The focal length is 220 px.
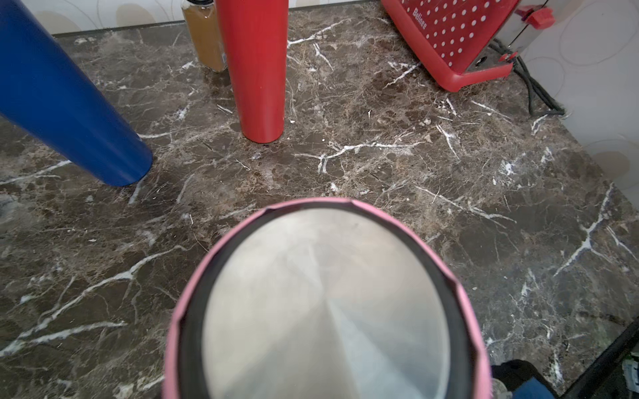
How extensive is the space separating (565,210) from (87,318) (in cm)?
69.1

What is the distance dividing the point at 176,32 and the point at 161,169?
0.823 feet

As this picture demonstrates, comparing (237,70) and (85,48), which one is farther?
(85,48)

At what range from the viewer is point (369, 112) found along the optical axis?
391 mm

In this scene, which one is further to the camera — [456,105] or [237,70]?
[456,105]

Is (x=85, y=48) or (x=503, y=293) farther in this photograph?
(x=85, y=48)

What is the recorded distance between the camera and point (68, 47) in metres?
0.338

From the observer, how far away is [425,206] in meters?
0.342

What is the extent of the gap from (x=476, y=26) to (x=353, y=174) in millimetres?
290

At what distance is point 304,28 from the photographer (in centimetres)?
44.0

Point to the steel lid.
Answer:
(324,303)

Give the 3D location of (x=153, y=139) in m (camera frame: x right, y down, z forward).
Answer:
(-0.226, -0.077, 0.308)

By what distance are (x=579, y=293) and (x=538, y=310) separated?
0.279 ft

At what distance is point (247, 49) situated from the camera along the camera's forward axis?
0.671ft

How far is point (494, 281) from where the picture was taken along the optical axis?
0.318 meters

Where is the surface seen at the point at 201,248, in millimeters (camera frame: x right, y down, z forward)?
(-139, 56, 270)

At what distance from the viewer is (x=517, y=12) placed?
32.6 cm

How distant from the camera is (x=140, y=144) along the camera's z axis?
27.4 centimetres
